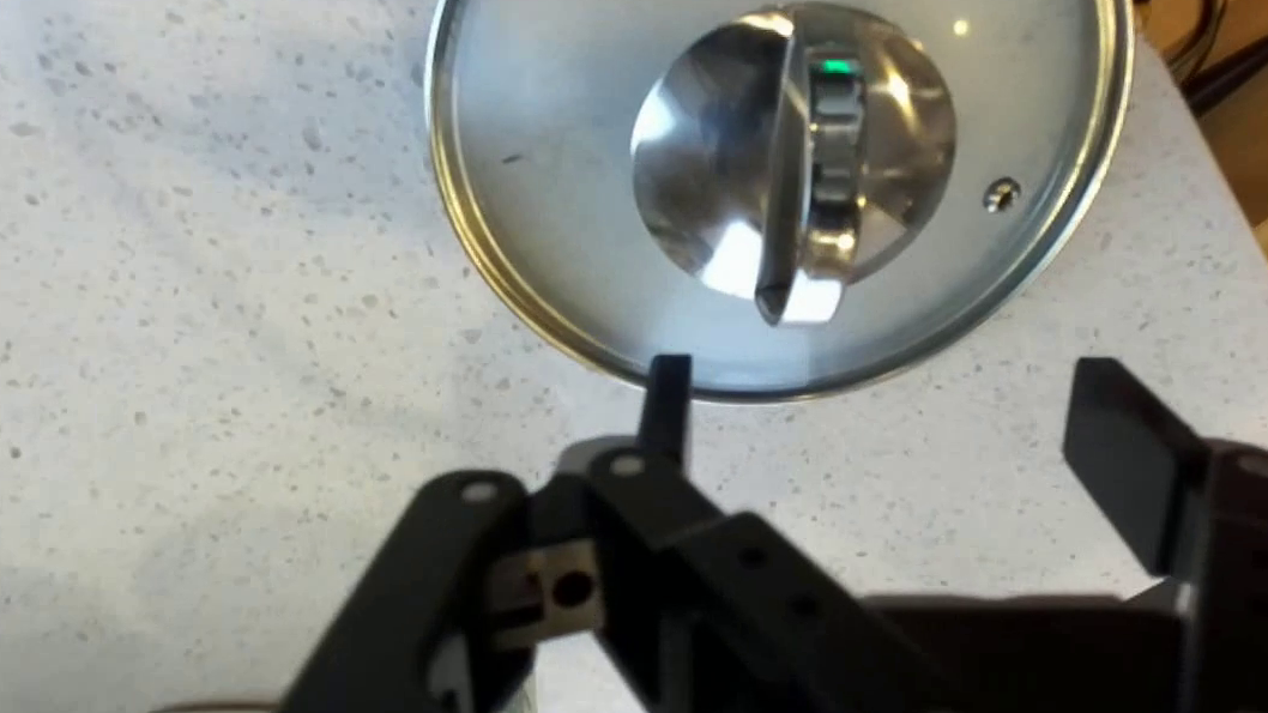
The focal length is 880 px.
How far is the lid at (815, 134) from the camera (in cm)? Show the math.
Physical size ≈ 17.3 cm
Edge pixels: (432, 134), (1118, 134)
Apparent size = 1118 - 432 = 686 px
Depth = focal length × physical size / apparent size = 880 × 17.3 / 686 = 22.2 cm
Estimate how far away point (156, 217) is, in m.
0.227
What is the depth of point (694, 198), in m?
0.202
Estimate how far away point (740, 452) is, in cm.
29.8
